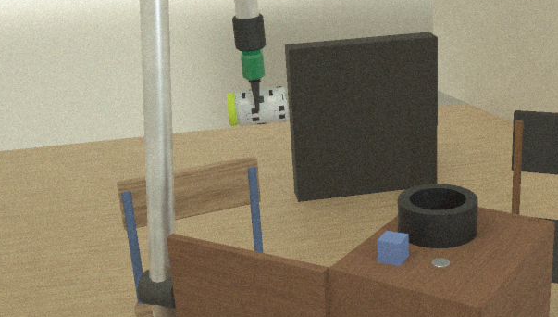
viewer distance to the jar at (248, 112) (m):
1.55
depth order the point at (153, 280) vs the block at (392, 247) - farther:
point at (153, 280)
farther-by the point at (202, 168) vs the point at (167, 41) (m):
1.17
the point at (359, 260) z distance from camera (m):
1.02
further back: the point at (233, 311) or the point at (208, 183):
point at (208, 183)
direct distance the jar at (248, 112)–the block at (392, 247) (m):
0.62
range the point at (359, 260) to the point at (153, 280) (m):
0.41
